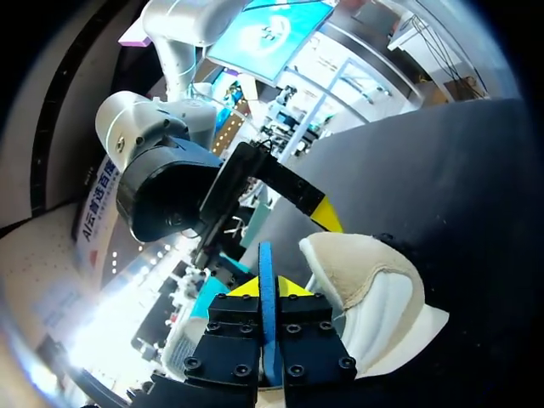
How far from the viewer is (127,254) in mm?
4858

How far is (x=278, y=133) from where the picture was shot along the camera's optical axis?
2.96 m

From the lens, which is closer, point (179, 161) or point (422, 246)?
point (179, 161)

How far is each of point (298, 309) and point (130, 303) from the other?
6.48m

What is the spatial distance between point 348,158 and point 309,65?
12.133 ft

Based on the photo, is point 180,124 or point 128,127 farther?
point 180,124

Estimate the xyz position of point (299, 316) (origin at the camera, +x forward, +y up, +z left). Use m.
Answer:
(0.071, -0.049, -0.013)

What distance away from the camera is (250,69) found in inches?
42.96

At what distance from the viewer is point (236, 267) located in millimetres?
172

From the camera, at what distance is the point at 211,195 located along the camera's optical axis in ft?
0.46

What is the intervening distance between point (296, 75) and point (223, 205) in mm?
1463

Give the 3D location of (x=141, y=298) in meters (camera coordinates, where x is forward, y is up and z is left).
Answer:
(4.143, -2.924, 4.171)

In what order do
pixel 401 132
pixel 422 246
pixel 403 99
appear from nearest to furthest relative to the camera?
pixel 422 246 → pixel 401 132 → pixel 403 99

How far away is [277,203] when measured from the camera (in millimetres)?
952

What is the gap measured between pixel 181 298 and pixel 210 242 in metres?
5.83

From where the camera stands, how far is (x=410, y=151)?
192mm

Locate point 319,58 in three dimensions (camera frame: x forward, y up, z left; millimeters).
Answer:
(2449, 2861, -923)

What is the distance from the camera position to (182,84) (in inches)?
15.60

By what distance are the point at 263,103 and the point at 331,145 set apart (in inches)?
234.96

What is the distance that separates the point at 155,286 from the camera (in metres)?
4.75

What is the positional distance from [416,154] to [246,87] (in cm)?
617.7

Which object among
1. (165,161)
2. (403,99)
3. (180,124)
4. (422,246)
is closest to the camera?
(165,161)

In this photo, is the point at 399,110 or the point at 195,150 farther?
the point at 399,110
